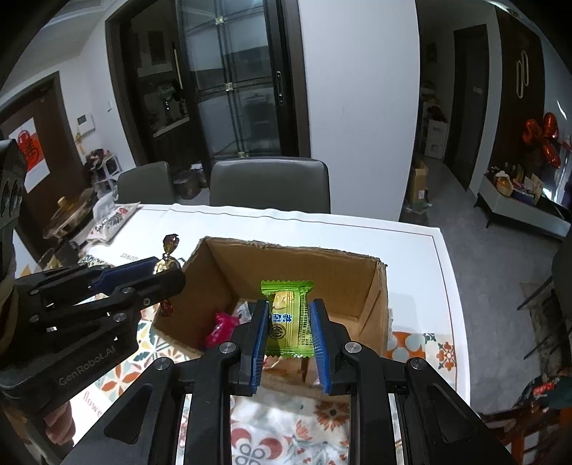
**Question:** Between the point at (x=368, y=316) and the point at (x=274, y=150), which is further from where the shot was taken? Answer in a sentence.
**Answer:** It would be the point at (x=274, y=150).

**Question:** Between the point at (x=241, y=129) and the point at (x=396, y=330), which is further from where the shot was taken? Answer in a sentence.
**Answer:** It would be the point at (x=241, y=129).

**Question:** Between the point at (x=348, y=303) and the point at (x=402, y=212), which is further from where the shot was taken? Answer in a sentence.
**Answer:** It would be the point at (x=402, y=212).

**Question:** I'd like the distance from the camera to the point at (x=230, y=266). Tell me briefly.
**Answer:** Somewhere near 314 mm.

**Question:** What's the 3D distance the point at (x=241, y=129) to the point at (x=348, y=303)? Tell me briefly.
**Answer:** Best guess: 1380 mm.

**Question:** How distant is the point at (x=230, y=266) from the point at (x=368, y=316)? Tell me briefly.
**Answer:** About 203 mm apart.

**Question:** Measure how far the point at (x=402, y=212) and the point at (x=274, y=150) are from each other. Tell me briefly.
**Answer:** approx 995 mm

